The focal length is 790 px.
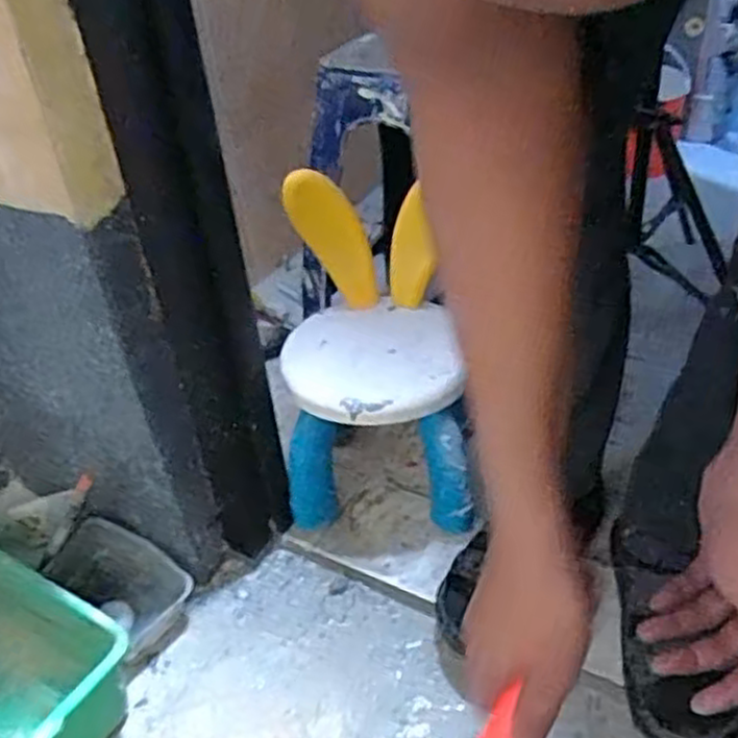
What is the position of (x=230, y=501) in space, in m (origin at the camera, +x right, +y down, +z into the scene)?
(-0.161, 0.155, 0.919)

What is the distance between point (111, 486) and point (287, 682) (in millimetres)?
297

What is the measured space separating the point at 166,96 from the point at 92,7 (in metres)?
0.086

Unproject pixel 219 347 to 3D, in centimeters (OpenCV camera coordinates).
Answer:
(-15.1, -2.2, 79.3)

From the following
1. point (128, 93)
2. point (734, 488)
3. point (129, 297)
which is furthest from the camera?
point (129, 297)

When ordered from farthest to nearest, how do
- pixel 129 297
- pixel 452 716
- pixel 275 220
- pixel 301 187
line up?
pixel 275 220, pixel 301 187, pixel 452 716, pixel 129 297

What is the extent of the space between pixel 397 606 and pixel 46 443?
0.470 metres

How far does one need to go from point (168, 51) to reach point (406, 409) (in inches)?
16.58

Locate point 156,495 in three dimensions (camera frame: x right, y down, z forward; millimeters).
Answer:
(-239, 143, 887)

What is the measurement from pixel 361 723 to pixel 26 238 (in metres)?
0.589

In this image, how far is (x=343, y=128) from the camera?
3.215 ft

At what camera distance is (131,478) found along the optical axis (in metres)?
0.886

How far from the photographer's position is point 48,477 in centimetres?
101.9

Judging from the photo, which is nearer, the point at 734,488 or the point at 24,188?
the point at 734,488

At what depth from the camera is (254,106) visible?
1382 mm

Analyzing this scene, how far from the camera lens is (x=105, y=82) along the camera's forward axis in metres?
0.641

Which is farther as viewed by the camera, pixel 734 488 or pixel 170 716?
pixel 170 716

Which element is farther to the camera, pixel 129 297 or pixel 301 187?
pixel 301 187

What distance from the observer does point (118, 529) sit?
0.956 metres

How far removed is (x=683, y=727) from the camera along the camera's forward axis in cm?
71.7

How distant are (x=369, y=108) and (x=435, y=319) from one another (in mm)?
268

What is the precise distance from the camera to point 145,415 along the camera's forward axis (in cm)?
79.3

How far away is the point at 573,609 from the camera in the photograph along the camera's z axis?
429mm
